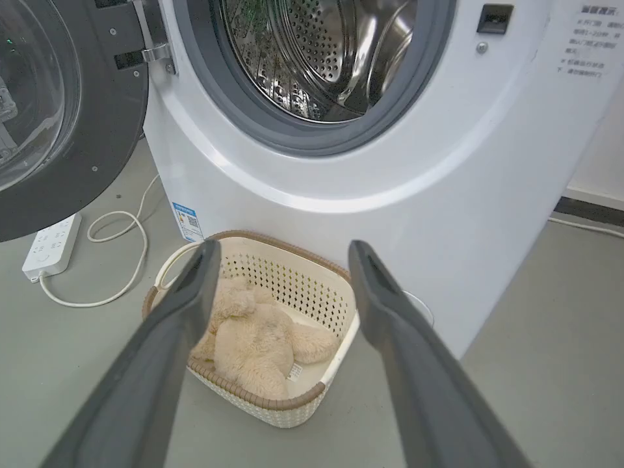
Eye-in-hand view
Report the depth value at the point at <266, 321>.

482mm

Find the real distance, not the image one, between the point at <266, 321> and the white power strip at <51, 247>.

644mm

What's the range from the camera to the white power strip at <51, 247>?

732mm

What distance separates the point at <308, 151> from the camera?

436mm

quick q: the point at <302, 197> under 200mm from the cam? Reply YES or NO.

NO

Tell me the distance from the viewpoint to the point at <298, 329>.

517mm

